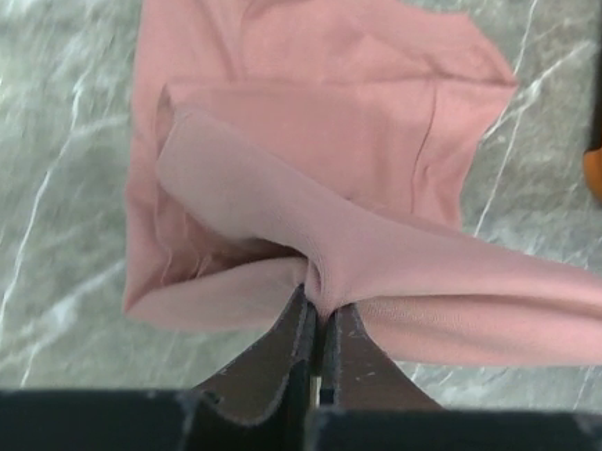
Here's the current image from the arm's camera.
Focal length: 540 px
Of pixel (458, 148) and pixel (65, 91), which sits deeper in the scene?
=> pixel (458, 148)
Who's closer to the camera, pixel (402, 284) or pixel (49, 163)?
=> pixel (402, 284)
What depth does the camera see pixel (417, 121) at?
=> 36.9 centimetres
For pixel (392, 75) and pixel (26, 165), whose distance to the camera is larger?
=> pixel (392, 75)
